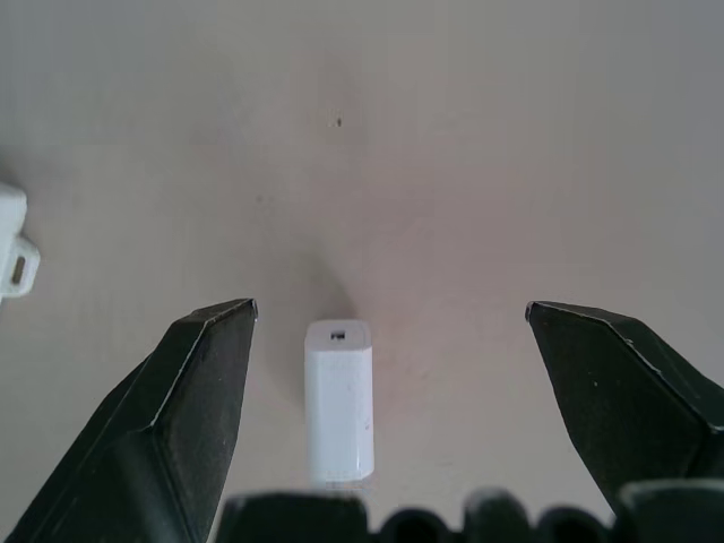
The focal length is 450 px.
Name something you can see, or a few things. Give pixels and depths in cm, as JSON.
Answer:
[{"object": "small white cube-shaped charger", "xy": [338, 398], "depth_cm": 12.9}]

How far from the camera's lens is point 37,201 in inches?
5.63

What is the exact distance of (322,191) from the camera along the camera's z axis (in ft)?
0.50

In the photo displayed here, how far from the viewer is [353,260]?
6.11 inches

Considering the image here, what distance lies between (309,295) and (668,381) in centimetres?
11.0

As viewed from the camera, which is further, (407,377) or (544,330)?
(407,377)

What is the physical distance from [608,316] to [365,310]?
88mm

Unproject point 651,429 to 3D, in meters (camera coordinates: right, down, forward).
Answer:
(0.044, 0.024, 0.066)

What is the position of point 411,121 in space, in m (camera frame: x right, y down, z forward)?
(0.019, -0.050, 0.150)

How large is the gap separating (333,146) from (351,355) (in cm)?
6.9

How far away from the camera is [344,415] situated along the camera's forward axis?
0.13 metres

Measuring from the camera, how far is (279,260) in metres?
0.15

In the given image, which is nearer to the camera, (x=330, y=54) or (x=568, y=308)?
(x=568, y=308)

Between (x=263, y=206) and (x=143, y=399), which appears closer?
(x=143, y=399)

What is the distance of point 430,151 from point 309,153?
0.04 m

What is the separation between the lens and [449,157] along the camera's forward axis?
153 mm

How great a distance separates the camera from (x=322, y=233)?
15.3 cm

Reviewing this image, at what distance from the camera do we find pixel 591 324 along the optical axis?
81 millimetres
